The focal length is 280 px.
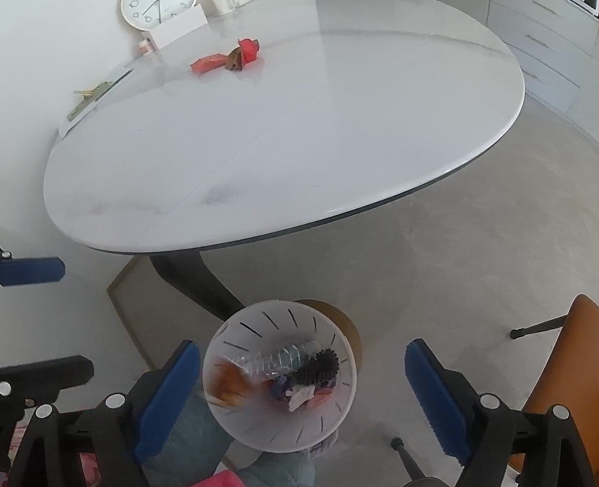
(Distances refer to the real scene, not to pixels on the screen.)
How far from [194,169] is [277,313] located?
0.962ft

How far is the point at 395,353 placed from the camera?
855 millimetres

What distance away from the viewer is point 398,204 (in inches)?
43.50

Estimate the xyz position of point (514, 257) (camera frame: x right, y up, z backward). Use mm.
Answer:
(879, -36, -909)

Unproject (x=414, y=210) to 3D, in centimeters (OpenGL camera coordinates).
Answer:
(46.6, 13.8, -107.7)

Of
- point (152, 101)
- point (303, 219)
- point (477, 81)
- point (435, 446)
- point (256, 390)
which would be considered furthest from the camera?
point (435, 446)

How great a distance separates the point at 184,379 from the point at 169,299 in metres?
1.14

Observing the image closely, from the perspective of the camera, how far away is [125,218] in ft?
1.02

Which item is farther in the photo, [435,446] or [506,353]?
[506,353]

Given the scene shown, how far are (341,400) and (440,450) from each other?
0.63 meters

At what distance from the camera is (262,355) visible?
574 millimetres

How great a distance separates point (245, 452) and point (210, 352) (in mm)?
672

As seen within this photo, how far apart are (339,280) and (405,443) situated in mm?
629

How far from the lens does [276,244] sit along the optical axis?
3.649ft

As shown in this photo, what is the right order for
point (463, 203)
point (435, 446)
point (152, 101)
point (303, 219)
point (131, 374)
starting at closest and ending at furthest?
point (303, 219)
point (152, 101)
point (435, 446)
point (131, 374)
point (463, 203)

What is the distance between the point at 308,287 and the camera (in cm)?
101.2

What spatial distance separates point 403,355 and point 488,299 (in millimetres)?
398

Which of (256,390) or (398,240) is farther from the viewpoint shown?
(398,240)

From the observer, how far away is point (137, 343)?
1.03 m

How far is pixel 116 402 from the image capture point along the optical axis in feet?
0.20

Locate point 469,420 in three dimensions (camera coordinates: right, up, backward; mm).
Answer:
(48, -48, -57)

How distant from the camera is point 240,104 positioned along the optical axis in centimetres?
37.0

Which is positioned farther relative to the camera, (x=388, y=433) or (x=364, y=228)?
(x=364, y=228)
